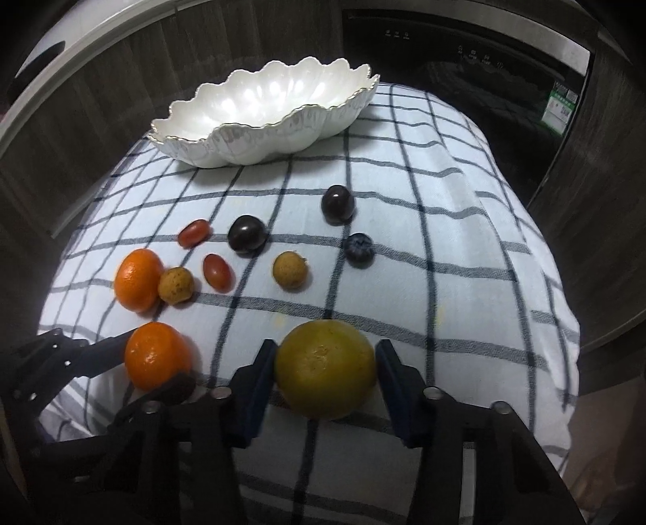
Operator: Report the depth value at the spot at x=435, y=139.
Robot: About 23 cm.
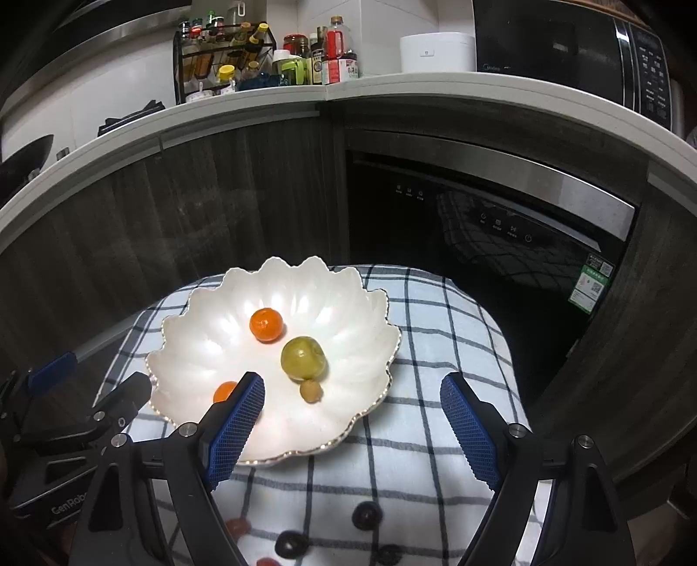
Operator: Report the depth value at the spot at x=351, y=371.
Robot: About 29 cm.
